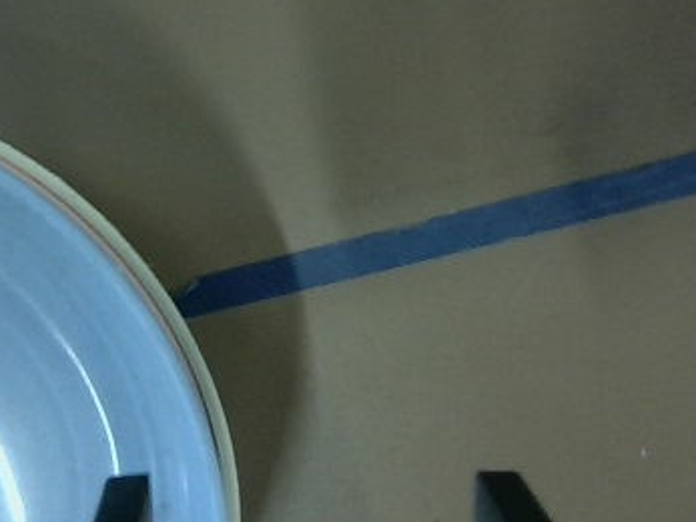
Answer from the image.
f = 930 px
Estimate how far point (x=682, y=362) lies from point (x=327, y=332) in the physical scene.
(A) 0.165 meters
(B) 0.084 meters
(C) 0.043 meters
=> (B) 0.084 meters
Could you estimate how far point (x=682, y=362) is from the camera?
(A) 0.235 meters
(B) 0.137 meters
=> (A) 0.235 meters
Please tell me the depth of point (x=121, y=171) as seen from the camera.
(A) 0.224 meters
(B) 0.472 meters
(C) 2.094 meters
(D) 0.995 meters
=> (A) 0.224 meters
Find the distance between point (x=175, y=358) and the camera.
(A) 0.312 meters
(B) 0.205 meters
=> (B) 0.205 meters
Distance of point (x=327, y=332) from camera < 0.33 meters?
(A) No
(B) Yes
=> (B) Yes
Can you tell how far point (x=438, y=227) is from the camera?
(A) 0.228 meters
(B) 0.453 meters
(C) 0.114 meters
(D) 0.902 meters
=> (A) 0.228 meters
